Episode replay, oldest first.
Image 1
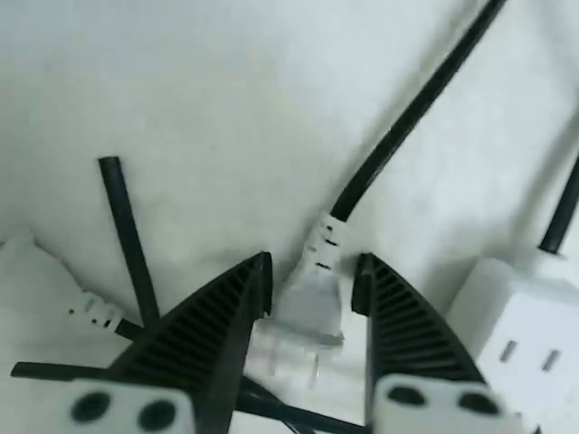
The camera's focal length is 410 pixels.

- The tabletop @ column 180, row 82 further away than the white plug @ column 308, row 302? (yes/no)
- No
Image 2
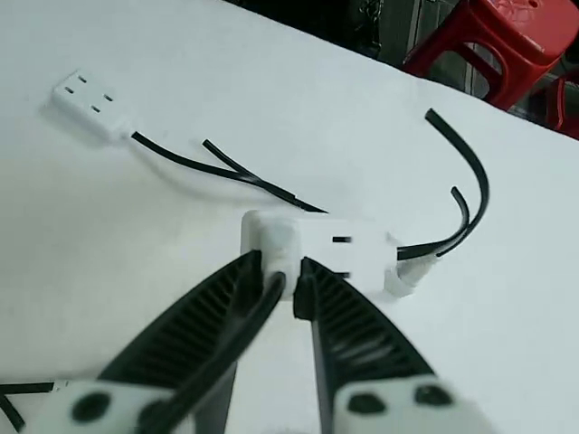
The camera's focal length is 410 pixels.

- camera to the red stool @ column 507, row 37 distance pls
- Close to 81.2 centimetres.
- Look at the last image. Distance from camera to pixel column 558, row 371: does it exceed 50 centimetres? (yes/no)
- No
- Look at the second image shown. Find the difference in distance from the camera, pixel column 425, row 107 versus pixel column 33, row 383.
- by 14.5 centimetres
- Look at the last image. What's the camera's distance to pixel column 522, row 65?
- 82.4 centimetres, roughly.
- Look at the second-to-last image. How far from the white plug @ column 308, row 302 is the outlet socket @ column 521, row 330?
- My estimate is 5.5 centimetres.
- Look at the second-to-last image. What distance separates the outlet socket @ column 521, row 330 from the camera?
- Looks like 10.2 centimetres.
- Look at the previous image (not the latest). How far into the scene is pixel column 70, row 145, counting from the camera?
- I'd estimate 10.4 centimetres.
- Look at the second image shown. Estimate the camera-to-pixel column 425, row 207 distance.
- 33.0 centimetres or so.
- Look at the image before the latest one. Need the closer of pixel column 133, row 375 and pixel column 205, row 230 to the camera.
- Pixel column 133, row 375, it seems.
